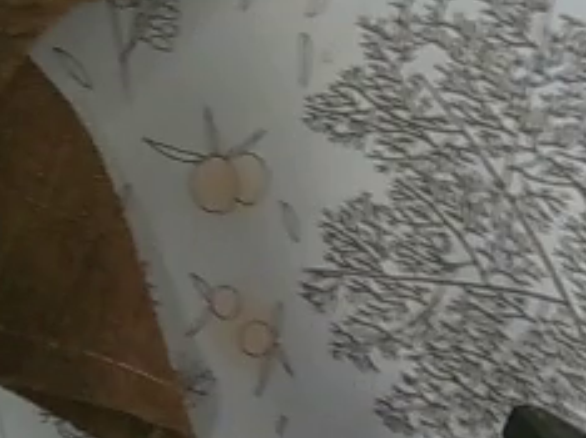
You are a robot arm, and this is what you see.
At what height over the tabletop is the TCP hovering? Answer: Approximately 3.8 centimeters
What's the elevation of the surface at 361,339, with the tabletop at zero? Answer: Approximately 0.0 centimeters
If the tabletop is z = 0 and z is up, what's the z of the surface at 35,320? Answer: Approximately 1.7 centimeters
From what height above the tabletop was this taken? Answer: Approximately 18.5 centimeters
